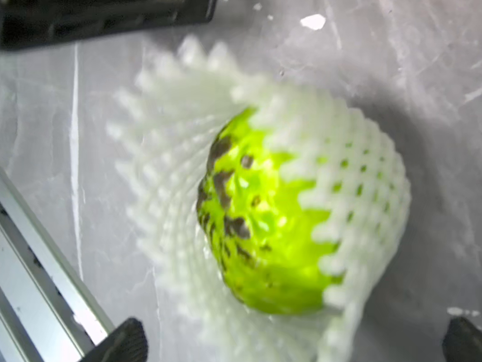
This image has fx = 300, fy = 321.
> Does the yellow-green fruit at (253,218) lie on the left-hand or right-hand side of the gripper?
Going by the photo, left.
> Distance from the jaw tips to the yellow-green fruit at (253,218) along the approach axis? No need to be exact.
I'd say 1 cm.
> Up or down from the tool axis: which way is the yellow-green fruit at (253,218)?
It's up in the gripper's frame.
